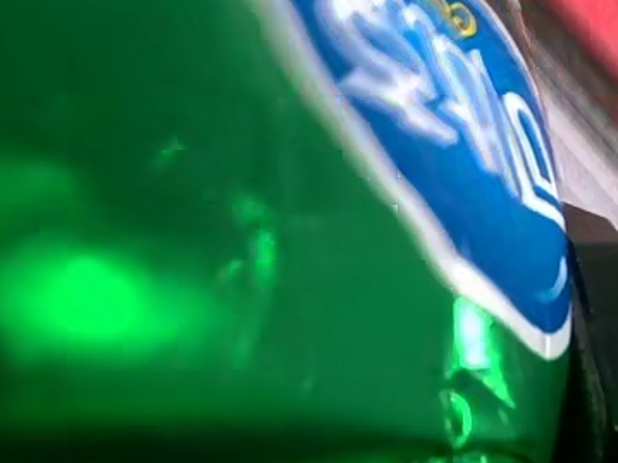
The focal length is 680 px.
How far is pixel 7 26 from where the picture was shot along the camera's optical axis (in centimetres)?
4.6

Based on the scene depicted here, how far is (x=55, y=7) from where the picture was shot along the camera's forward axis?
4.7cm

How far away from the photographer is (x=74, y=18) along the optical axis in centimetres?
4.7

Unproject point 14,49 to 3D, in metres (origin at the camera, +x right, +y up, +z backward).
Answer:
(-0.019, 0.012, -0.046)

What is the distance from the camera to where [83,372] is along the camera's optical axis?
0.046m

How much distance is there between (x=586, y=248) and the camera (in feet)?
0.239

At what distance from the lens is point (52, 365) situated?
4.5 cm

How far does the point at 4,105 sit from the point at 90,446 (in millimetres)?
23

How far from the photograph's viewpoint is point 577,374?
6.3 centimetres

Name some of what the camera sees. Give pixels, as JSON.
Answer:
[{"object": "round blue logo", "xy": [417, 167]}]

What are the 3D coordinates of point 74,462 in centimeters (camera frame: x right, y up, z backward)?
(-1.5, -1.5, -4.6)

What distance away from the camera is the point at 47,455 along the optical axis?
0.045 m
